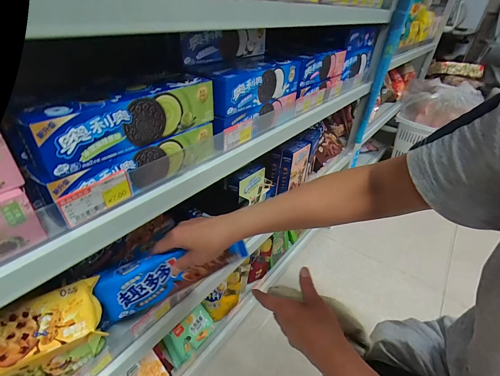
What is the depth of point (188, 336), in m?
0.661
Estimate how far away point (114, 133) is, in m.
0.290
